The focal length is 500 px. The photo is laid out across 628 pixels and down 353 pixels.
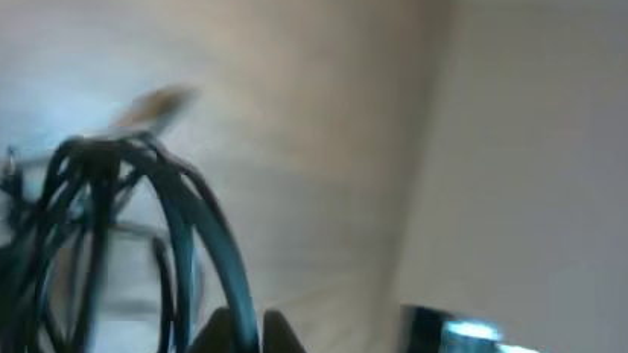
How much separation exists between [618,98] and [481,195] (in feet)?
0.85

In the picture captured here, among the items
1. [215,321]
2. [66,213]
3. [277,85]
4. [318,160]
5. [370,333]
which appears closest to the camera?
[215,321]

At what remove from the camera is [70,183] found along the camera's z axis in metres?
0.20

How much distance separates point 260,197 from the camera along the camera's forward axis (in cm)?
36.8

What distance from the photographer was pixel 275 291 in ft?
1.41

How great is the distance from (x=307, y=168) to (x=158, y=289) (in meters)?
0.19

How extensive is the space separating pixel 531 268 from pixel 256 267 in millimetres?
630

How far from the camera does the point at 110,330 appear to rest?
250mm

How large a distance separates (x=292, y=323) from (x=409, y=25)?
1.250ft

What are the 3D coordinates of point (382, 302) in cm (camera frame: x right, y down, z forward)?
(10.7, 20.2, 82.2)

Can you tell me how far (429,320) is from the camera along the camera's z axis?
0.978 ft

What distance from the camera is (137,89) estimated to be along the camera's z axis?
8.99 inches

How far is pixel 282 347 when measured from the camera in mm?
76

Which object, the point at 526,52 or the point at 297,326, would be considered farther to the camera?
the point at 526,52

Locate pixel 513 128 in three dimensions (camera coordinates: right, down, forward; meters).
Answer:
(0.338, -0.083, 0.889)

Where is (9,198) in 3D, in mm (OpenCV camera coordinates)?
(-119, 9, 180)

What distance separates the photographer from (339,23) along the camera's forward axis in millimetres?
427

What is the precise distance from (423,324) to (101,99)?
8.52 inches

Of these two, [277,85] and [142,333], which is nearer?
[142,333]

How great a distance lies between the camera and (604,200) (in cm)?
84.0

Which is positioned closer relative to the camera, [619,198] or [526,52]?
[619,198]

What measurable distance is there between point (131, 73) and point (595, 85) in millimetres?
839

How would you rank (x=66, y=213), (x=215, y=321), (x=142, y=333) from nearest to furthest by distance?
(x=215, y=321), (x=66, y=213), (x=142, y=333)
